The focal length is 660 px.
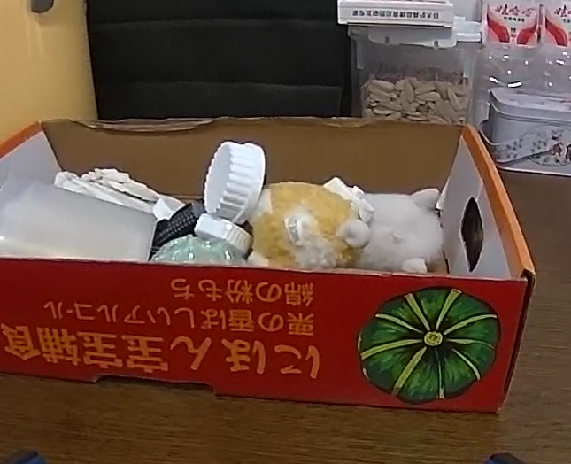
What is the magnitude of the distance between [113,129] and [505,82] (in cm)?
38.3

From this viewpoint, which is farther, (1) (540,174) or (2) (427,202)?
(1) (540,174)

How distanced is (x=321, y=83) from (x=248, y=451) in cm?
41.2

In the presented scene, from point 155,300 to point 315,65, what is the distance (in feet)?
1.25

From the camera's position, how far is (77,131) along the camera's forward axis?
0.49m

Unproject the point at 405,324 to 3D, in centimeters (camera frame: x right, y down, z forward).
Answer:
(4.9, 3.7, 26.3)

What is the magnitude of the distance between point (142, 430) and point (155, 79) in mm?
437

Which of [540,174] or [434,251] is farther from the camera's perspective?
[540,174]

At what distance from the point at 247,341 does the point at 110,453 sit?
0.08m

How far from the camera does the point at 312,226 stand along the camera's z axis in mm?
304

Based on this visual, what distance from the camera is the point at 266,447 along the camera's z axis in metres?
0.27

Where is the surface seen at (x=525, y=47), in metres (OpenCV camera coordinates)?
(0.237, -0.187, 0.608)

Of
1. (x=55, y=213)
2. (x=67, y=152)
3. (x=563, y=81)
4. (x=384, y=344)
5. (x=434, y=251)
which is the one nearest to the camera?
(x=384, y=344)

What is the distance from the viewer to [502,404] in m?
0.28

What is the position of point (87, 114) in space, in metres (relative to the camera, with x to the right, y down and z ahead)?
(-0.177, -0.108, 0.569)

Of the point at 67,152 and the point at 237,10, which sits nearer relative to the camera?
the point at 67,152

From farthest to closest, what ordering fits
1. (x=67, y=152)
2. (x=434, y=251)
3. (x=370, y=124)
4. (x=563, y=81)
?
(x=563, y=81) > (x=67, y=152) > (x=370, y=124) > (x=434, y=251)

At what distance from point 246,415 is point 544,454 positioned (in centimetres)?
13.3

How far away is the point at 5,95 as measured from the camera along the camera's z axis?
51.0cm

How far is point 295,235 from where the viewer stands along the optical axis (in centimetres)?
30.3

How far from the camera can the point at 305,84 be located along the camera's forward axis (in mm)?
606

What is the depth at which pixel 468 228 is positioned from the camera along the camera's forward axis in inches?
14.86

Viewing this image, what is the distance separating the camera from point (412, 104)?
58.0cm
